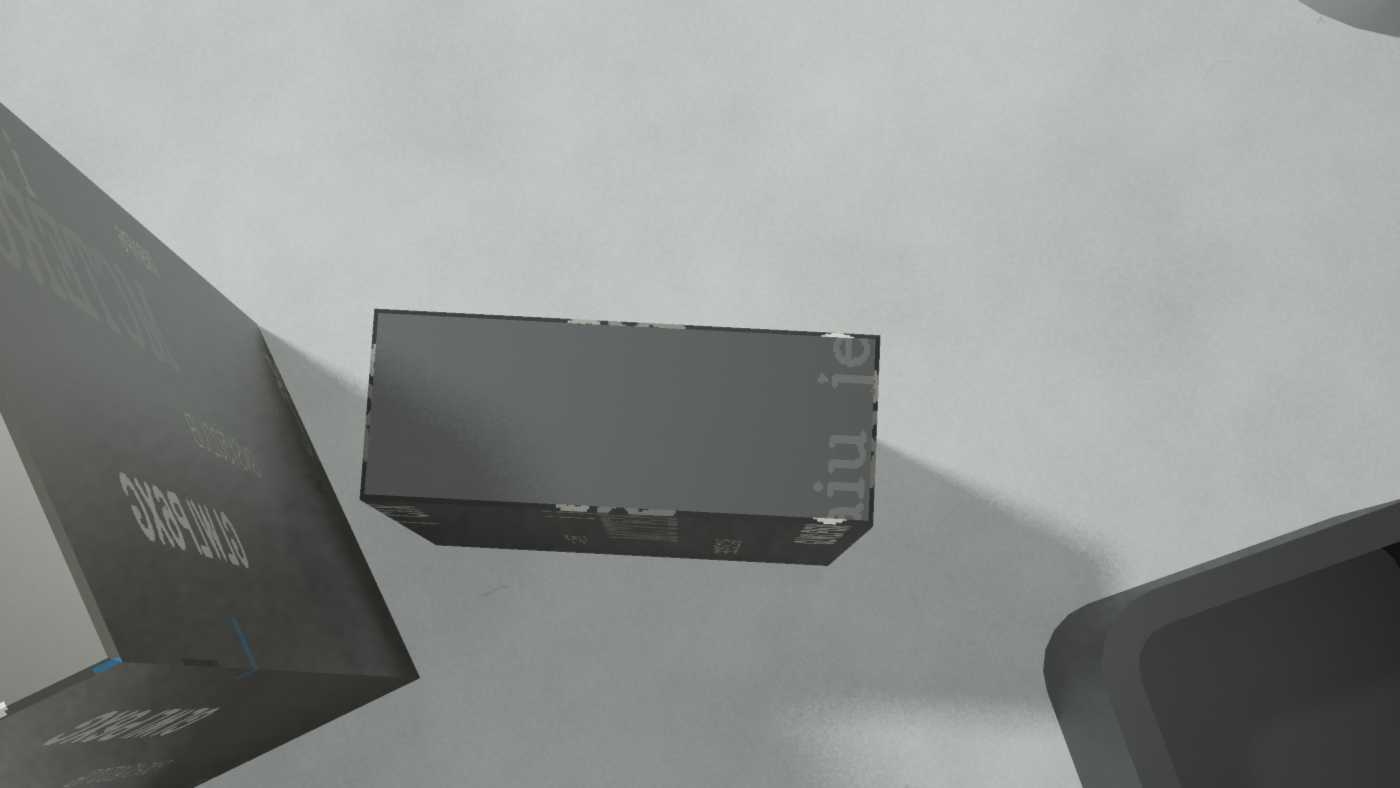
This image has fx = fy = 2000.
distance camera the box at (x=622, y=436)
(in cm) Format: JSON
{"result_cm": 29.2}

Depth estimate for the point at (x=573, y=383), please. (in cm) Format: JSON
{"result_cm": 29.3}

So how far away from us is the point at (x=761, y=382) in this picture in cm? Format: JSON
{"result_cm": 29.3}

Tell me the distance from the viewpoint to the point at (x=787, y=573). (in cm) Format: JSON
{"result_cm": 38.2}

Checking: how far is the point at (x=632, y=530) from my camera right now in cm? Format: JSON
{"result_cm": 32.1}

